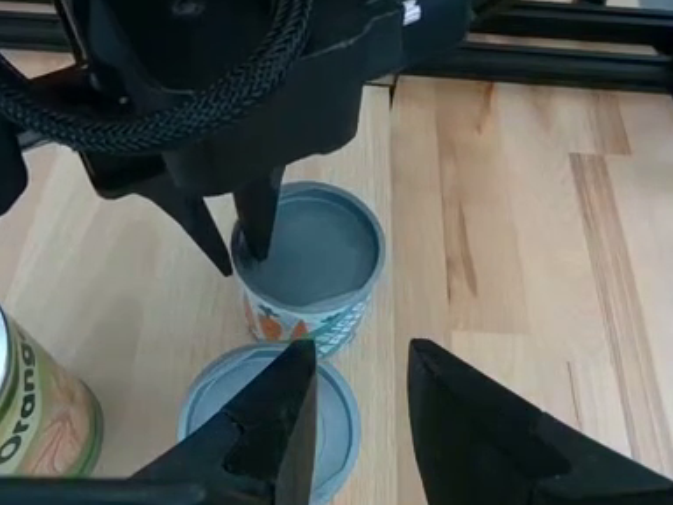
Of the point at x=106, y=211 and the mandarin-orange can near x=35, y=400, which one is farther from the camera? The point at x=106, y=211.
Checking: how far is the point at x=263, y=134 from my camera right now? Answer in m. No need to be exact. 0.13 m.
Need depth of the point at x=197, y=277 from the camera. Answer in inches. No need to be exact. 11 in.
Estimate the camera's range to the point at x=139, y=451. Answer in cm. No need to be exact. 25 cm.
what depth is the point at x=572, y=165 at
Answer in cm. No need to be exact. 41 cm.
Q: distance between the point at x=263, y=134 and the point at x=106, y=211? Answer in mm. 209 mm.
